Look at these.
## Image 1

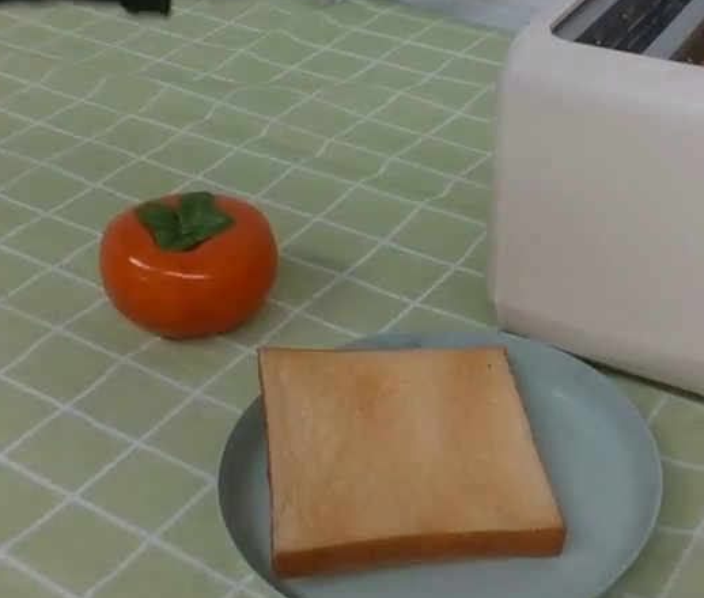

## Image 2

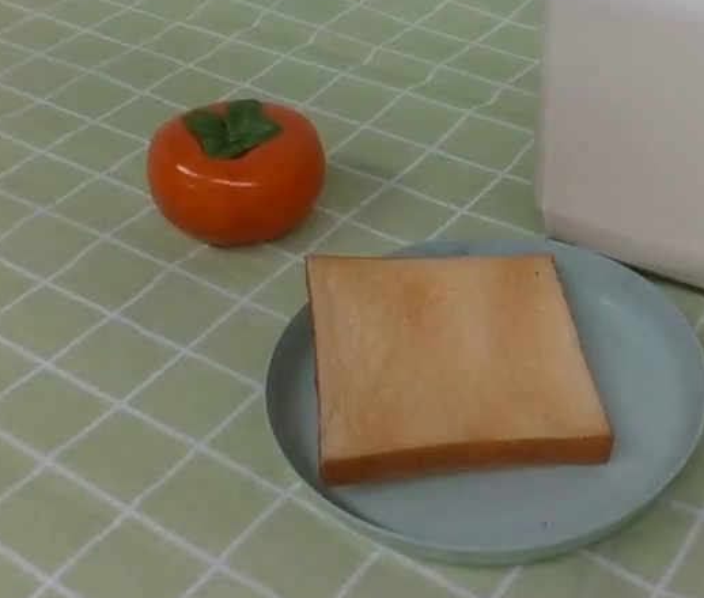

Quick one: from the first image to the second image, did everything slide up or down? up
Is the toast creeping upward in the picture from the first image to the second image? yes
